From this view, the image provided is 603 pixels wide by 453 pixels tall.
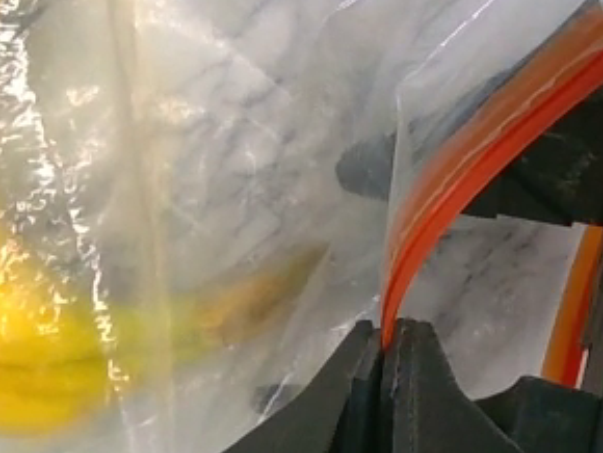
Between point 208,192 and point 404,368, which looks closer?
point 404,368

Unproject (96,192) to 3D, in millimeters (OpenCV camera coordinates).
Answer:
(-62, -11, 265)

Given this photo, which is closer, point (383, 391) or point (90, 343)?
point (383, 391)

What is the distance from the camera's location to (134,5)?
265 mm

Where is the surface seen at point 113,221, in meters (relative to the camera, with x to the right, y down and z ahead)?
(-0.057, -0.002, 0.266)

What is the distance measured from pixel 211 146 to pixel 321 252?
48 millimetres

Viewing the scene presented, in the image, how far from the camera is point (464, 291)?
0.267 metres

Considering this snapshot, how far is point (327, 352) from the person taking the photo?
0.268 m

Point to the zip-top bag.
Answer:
(215,40)

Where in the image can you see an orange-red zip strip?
[485,144]

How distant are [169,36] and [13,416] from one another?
0.124 m

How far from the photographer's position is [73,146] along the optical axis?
10.42 inches

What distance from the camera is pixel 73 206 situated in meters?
0.265

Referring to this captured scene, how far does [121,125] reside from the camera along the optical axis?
26.6cm

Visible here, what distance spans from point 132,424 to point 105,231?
0.061 metres

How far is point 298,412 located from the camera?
0.099 meters

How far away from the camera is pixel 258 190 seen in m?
0.265

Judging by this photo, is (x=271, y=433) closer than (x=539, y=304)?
Yes

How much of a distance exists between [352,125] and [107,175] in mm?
79
